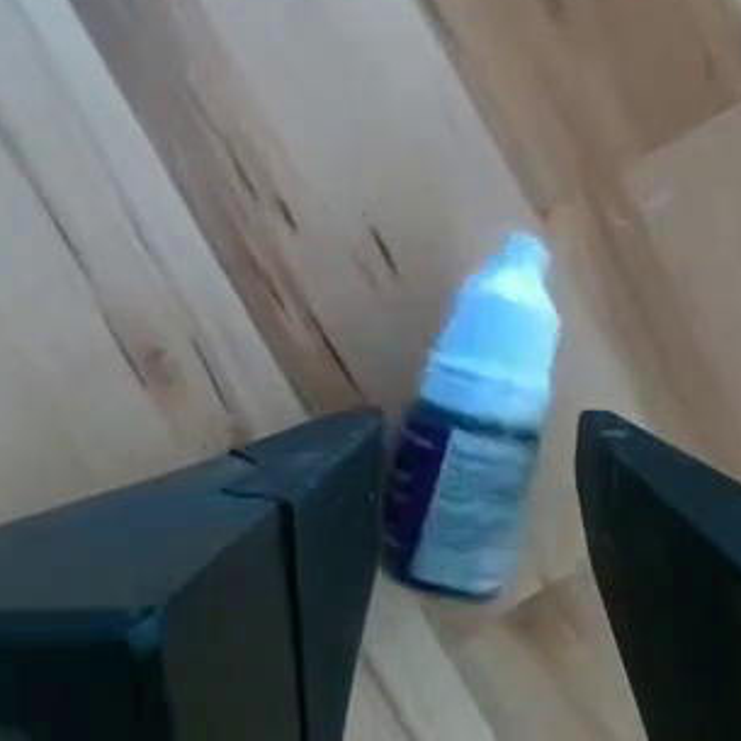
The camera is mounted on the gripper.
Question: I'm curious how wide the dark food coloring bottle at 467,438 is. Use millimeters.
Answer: Around 16 millimeters, I'd say.

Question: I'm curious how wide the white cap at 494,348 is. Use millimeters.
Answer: Around 14 millimeters, I'd say.

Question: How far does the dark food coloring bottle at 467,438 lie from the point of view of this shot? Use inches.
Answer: I'd estimate 4.0 inches.

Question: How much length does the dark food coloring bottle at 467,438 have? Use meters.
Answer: About 0.050 meters, I think.

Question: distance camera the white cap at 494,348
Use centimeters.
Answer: The white cap at 494,348 sits about 10.2 centimeters away.

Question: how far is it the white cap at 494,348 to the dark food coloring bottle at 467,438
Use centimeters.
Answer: About 1.2 centimeters.

